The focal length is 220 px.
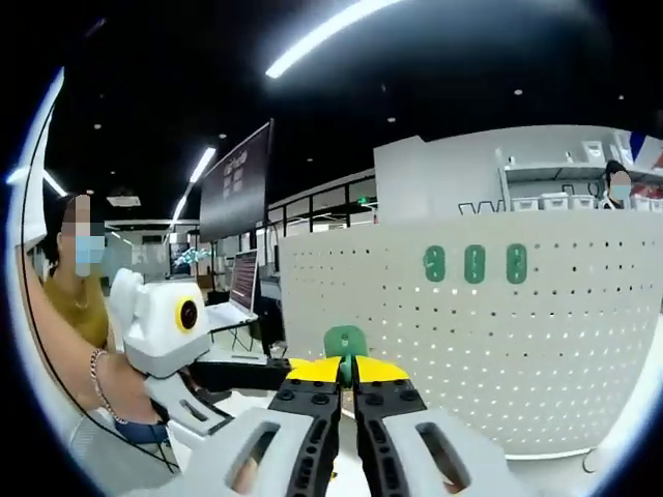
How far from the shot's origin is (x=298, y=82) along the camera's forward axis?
1.688m

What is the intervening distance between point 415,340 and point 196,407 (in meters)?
0.268

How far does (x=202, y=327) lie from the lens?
148mm

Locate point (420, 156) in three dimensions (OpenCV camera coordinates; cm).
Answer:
(99.0, -128.0, 254.4)

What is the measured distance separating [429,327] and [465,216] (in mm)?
148

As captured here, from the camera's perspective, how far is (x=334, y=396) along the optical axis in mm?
67

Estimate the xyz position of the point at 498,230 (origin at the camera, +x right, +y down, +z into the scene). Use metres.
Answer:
(0.173, -0.027, 0.201)

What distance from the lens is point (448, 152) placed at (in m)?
2.402

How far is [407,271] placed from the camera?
28.2 centimetres

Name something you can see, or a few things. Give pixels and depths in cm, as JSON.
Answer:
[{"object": "laptop screen", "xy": [243, 280], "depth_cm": 82.5}, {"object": "dark hanging screen", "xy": [236, 178], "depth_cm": 68.8}]

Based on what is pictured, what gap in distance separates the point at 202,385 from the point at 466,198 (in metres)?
2.808

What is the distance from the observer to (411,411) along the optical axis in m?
0.056

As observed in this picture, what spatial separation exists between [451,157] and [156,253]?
651.8 centimetres

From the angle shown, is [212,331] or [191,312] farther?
[212,331]

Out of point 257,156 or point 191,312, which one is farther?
point 257,156

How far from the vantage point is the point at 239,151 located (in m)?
0.689

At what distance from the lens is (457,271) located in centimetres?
23.7

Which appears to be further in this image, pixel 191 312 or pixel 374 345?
pixel 374 345
